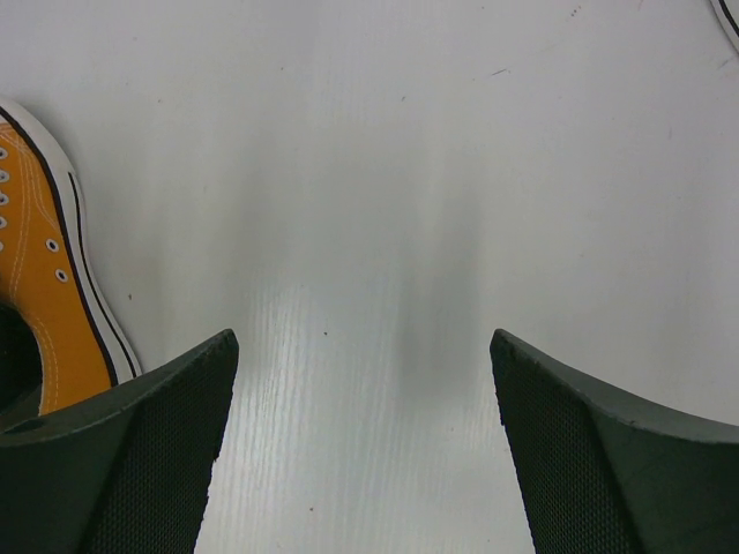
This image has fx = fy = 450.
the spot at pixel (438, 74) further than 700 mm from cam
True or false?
False.
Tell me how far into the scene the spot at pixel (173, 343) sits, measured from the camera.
289 mm or so.
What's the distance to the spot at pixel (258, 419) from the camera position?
The spot at pixel (258, 419) sits about 277 mm away.
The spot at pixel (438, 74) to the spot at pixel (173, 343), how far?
Straight line: 244 mm.
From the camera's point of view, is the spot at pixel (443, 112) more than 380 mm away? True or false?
False.
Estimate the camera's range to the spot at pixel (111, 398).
The camera is 92 mm from the spot at pixel (111, 398).
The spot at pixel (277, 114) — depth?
301 mm, roughly.
